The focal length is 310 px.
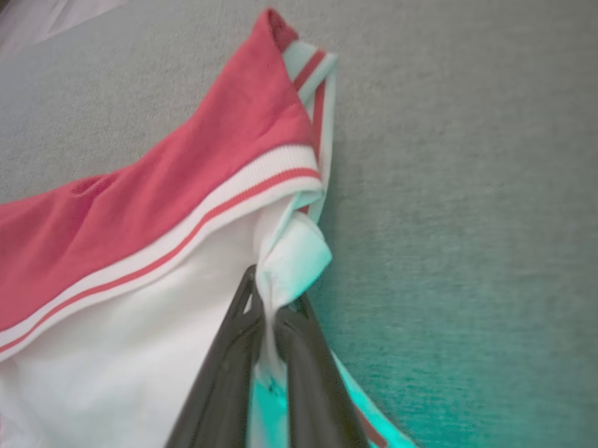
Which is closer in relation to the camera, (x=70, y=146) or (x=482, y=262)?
(x=482, y=262)

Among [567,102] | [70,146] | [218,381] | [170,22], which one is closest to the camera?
[218,381]

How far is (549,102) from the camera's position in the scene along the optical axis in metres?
0.13

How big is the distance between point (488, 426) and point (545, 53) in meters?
0.14

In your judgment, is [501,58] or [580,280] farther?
[501,58]

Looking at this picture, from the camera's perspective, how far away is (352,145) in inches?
5.37

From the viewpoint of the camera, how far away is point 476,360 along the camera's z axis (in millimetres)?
97

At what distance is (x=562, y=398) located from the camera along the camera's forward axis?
0.09 m

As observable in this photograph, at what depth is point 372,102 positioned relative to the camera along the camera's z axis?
144mm

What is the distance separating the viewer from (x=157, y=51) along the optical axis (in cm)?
21.1

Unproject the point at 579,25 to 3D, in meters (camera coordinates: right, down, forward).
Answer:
(0.117, -0.083, 0.140)

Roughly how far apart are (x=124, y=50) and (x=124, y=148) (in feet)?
0.36

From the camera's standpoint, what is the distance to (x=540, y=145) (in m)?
0.12

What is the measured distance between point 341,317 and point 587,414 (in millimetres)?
74

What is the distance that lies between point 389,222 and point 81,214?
0.14 meters

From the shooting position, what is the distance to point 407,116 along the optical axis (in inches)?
5.38

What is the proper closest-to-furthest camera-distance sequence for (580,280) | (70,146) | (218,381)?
(218,381), (580,280), (70,146)

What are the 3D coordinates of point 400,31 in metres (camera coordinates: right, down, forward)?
(0.049, -0.093, 0.160)

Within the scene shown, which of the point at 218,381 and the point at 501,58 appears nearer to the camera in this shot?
the point at 218,381

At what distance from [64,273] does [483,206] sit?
17.2cm

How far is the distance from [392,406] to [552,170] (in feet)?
0.32

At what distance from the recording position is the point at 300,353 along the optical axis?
6.9 cm

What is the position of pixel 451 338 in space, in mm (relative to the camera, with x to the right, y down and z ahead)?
(49, 37, 100)
